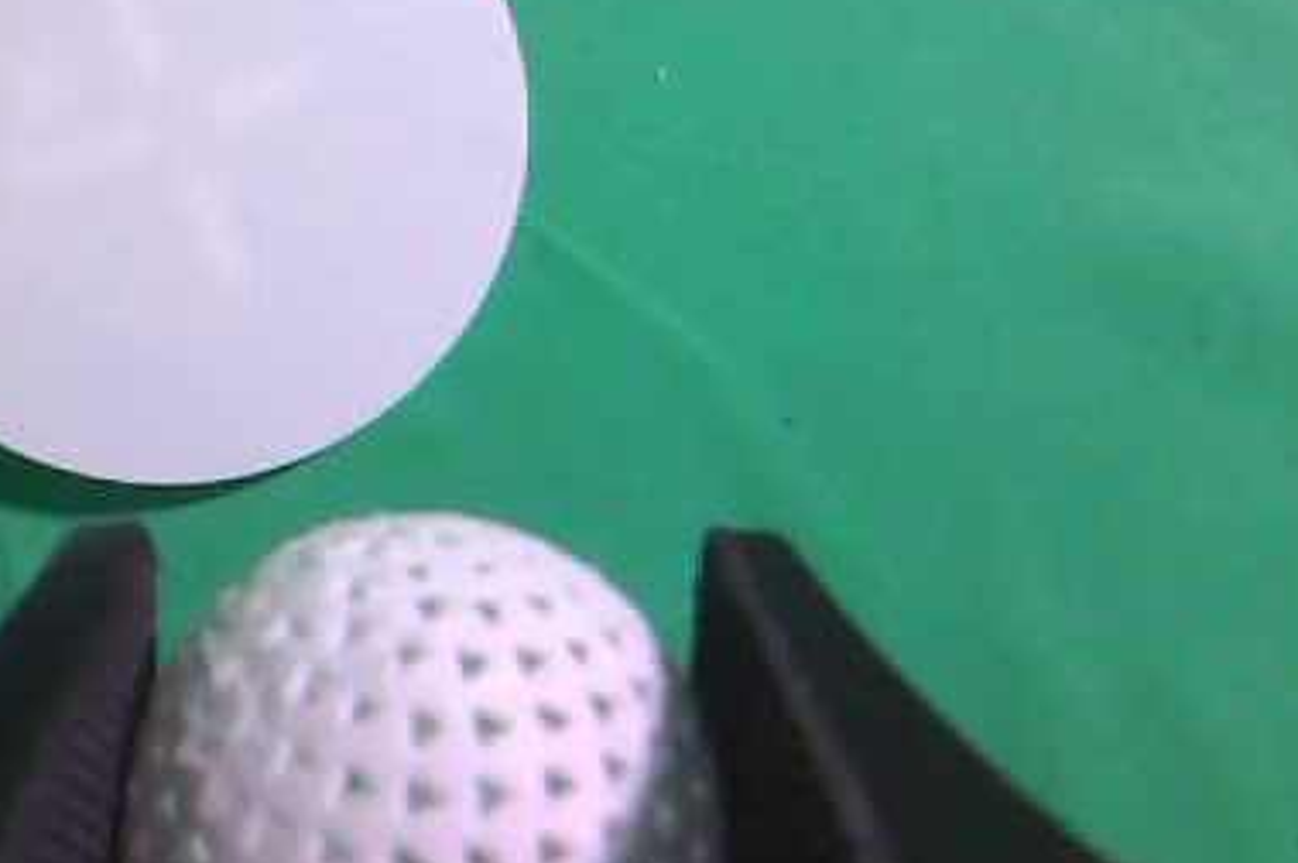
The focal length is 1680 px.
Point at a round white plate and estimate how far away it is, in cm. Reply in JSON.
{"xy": [166, 128], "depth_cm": 28.1}
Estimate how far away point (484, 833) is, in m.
0.093
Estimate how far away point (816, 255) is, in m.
0.284
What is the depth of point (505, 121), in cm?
28.4
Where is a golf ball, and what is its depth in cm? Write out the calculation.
Pixel: (429, 803)
Opposite edges: (135, 808), (710, 808)
Span in pixels = 710 - 135 = 575 px
True span ≈ 3.5 cm
Depth = focal length × true span / span in pixels = 1680 × 3.5 / 575 = 10.2 cm
